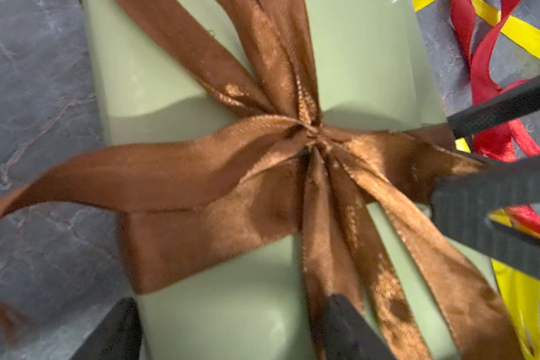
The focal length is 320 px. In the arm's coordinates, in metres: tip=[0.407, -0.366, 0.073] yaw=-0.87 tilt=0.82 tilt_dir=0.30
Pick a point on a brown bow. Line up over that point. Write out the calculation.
Brown bow: pixel (281, 174)
Spot straight below the gripper: (224, 315)
Error right in the image ≈ 0.011 m
Error up in the image ≈ 0.038 m
Image right, in the arm's axes = (cos(yaw), sin(yaw)) = (cos(-0.87), sin(-0.87)) = (0.645, -0.764)
Image up, in the arm's axes = (-sin(yaw), cos(yaw)) = (0.764, 0.645)
Move = error right · image right + error up · image up = 0.011 · (0.645, -0.764) + 0.038 · (0.764, 0.645) = (0.036, 0.016) m
New position = tip + move = (0.407, -0.366) + (0.036, 0.016) = (0.443, -0.350) m
Distance to move = √(0.036² + 0.016²) = 0.039 m
Lined up to begin with (within 0.02 m)? 0.039 ≥ 0.02, so no
